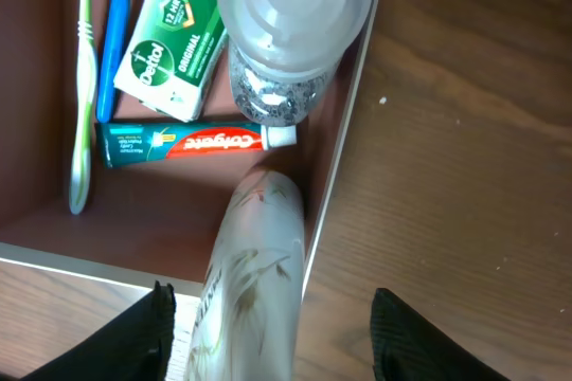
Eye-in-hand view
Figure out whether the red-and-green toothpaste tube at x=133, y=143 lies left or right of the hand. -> left
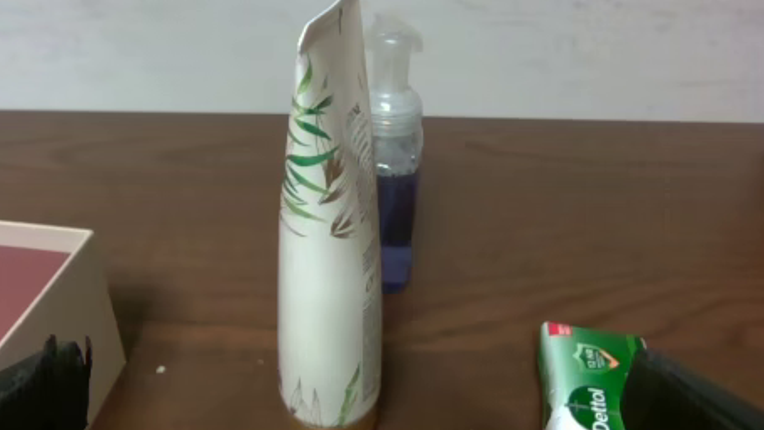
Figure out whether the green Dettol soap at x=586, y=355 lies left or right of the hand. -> right
